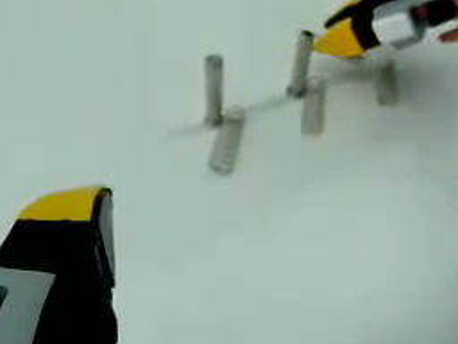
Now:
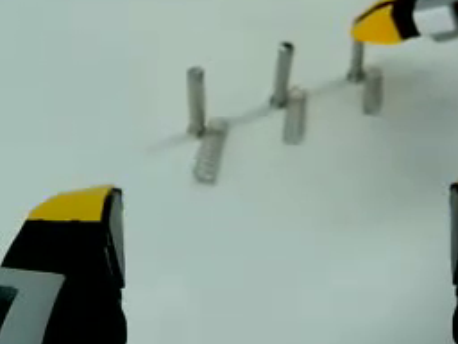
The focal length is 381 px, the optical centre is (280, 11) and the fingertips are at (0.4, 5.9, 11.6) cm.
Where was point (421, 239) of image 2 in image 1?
[430, 236]
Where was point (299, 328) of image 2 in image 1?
[311, 325]
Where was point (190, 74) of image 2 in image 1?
[208, 61]
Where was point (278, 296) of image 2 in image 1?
[292, 291]
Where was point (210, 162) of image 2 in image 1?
[227, 152]
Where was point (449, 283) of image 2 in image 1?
out of view
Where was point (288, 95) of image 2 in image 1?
[307, 85]
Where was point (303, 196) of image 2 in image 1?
[319, 188]
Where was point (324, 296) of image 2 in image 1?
[337, 292]
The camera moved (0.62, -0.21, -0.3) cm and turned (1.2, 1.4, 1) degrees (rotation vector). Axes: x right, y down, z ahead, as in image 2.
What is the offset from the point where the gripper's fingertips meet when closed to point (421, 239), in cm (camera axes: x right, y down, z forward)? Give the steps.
In image 1: (430, 236)
Lens distortion: too large to triangulate
Depth ≈ 20.3 cm
Right of the camera ≈ 9.1 cm
Down from the camera ≈ 14.8 cm
From the fingertips = (right, down, depth) - fingertips = (9.1, 14.8, 20.3) - (0.4, 5.9, 11.6) = (8.7, 8.9, 8.7) cm
Is that point where the fingertips would close? no
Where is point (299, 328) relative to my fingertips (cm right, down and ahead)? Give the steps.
In image 1: (311, 325)
Lens distortion: too large to triangulate
Depth ≈ 15.0 cm
Right of the camera ≈ 1.0 cm
Down from the camera ≈ 16.8 cm
From the fingertips = (right, down, depth) - fingertips = (1.0, 16.8, 15.0) - (0.4, 5.9, 11.6) = (0.6, 10.9, 3.4) cm
Is that point where the fingertips would close? no
